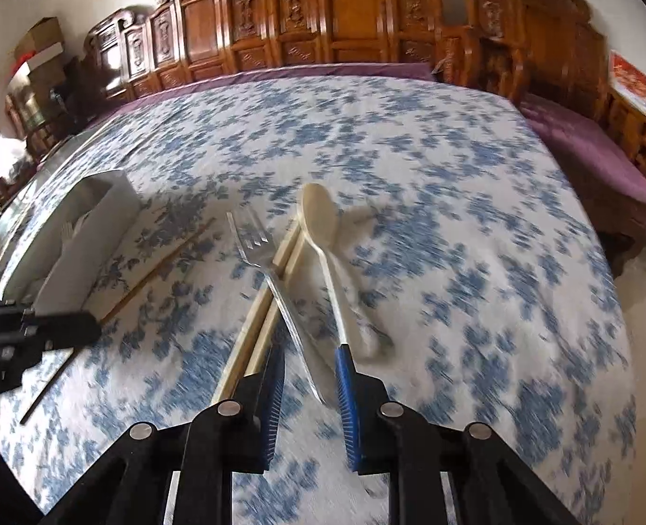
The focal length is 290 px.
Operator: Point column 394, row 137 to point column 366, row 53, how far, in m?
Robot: About 0.930 metres.
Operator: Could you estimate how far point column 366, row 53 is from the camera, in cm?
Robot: About 95.1 centimetres.
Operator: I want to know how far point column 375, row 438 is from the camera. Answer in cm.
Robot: About 6.9 centimetres.
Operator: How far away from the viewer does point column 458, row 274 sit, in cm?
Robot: About 20.8 centimetres.
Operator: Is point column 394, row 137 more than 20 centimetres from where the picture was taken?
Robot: Yes.
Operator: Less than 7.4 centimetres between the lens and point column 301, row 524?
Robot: No.
